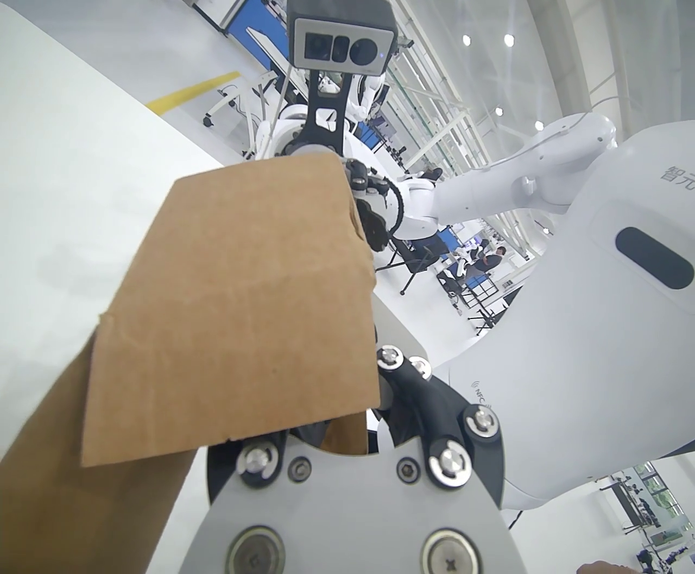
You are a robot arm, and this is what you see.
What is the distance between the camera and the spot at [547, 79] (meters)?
4.212 meters

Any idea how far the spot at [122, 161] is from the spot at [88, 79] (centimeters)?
19.8 centimeters

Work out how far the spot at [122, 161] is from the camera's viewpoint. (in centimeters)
35.1 centimeters

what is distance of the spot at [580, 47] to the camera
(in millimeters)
3384 millimeters

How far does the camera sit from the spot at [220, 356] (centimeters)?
6.2 centimeters

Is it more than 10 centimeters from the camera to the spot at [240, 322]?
nope

